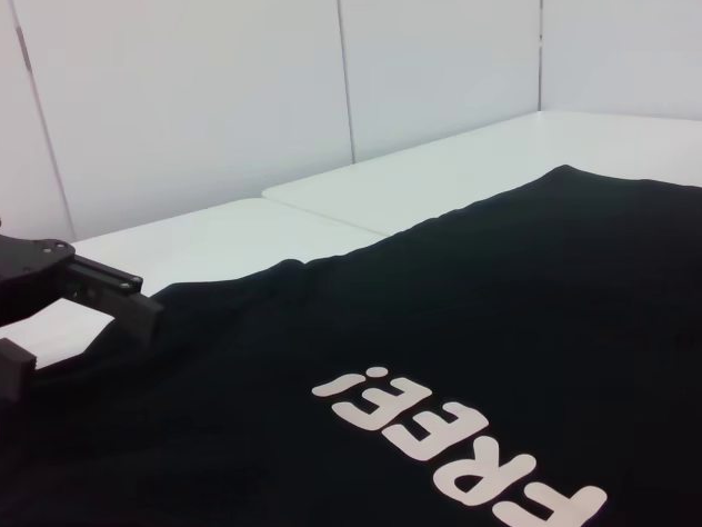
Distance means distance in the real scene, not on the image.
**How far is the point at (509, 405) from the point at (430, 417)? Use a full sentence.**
A straight line from the point at (509, 405) to the point at (430, 417) would be 4.5cm long.

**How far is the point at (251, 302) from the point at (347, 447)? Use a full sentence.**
A straight line from the point at (251, 302) to the point at (347, 447) would be 20.3cm long.

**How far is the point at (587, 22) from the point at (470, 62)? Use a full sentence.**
A straight line from the point at (587, 22) to the point at (470, 62) would be 19.5cm long.

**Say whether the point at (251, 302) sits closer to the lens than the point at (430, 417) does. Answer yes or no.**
no

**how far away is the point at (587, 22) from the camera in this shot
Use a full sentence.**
From where the picture was taken, the point at (587, 22) is about 107.4cm away.

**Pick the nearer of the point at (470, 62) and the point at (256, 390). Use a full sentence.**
Out of the point at (470, 62) and the point at (256, 390), closest to the camera is the point at (256, 390).

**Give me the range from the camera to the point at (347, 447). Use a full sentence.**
From the viewpoint of this photo, the point at (347, 447) is 34.9cm away.

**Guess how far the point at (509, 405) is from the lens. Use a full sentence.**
In this image, the depth of the point at (509, 405) is roughly 37.2cm.

